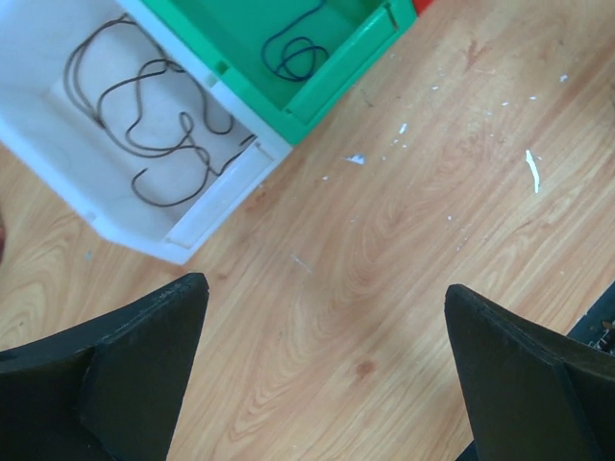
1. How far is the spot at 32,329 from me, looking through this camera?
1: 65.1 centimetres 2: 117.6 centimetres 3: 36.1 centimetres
3
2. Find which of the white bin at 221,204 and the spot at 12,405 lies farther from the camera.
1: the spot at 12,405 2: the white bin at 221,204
2
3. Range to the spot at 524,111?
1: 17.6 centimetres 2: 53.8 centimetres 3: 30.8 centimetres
3
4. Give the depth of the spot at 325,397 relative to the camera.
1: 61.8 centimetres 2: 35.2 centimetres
2
